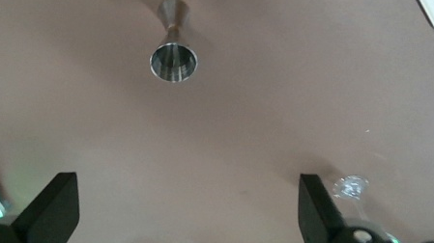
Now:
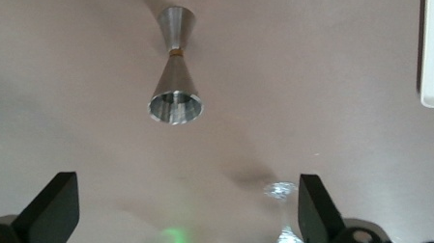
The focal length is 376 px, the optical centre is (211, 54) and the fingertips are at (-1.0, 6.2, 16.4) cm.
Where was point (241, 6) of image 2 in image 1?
out of view
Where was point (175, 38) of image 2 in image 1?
[171, 21]
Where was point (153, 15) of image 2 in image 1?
[153, 13]
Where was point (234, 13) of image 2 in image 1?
out of view
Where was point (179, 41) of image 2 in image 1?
[175, 22]
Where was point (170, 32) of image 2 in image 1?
[167, 18]
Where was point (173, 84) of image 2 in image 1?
[167, 41]
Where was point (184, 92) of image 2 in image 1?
[177, 44]
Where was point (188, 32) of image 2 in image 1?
[182, 16]
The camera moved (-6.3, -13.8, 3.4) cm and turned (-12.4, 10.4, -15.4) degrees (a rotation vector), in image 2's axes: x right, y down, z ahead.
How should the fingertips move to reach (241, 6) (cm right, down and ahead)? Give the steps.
Match in image 1: out of view, so can't triangulate
Estimated depth ≈ 39.3 cm
Right of the camera = (x - centre x) * depth / focal length = (241 - 211) * 39.3 / 376 = 3.1 cm
Down from the camera = (y - centre y) * depth / focal length = (6 - 54) * 39.3 / 376 = -5.0 cm
Offset = (right, down, depth) - fingertips = (3.1, -5.0, 39.3) - (-1.0, 6.2, 16.4) = (4.1, -11.2, 22.9) cm
Would the fingertips close on that exact spot? no
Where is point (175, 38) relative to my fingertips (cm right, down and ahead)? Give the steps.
Match in image 1: (171, 21)
Lens distortion: small
Corrected for the turn = (171, 21) rotated by (12.4, -10.4, 15.4) degrees = (120, -86)
Shift in y = -86 - 38 = -124 px
Pixels from centre = -86 - 54 = -140 px
Depth = (focal length * move down - pixels from centre * move ahead) / shift = (376 * (-13.8) - (-140) * 3.4) / (-124) = (-5188.8 - (-476)) / (-124) = -4712.8 / (-124) = 38.0 cm
Right of the camera = (x - centre x) * depth / focal length = (175 - 211) * 38.0 / 376 = -3.6 cm
Down from the camera = (y - centre y) * depth / focal length = (38 - 54) * 38.0 / 376 = -1.6 cm
Offset = (right, down, depth) - fingertips = (-3.6, -1.6, 38.0) - (-1.0, 6.2, 16.4) = (-2.6, -7.8, 21.6) cm
Would the fingertips close on that exact spot? no
